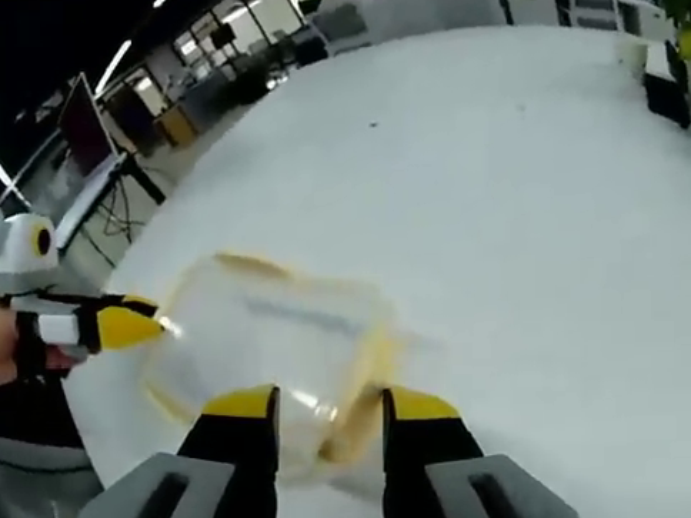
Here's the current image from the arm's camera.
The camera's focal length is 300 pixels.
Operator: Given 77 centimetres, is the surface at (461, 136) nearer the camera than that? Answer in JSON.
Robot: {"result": true}
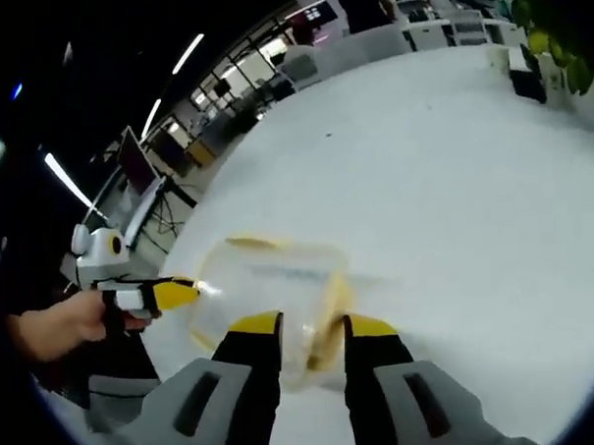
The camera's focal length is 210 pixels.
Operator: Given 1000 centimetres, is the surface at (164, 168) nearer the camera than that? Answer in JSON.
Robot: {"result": true}
